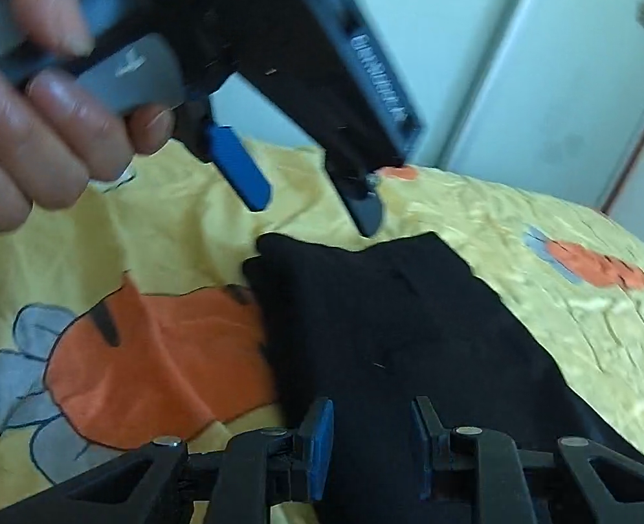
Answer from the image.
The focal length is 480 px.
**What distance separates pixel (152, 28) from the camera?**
Along the camera's viewing axis, pixel (152, 28) is 156 mm out.

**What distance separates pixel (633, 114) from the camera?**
Along the camera's viewing axis, pixel (633, 114) is 1263 mm out.

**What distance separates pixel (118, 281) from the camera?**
Along the camera's viewing axis, pixel (118, 281) is 238 mm out.

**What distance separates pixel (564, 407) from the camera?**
Along the camera's viewing axis, pixel (564, 407) is 233 mm out.

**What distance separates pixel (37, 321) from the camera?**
Along the camera's viewing axis, pixel (37, 321) is 197 mm out.

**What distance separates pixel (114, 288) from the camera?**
Along the camera's viewing axis, pixel (114, 288) is 232 mm out.

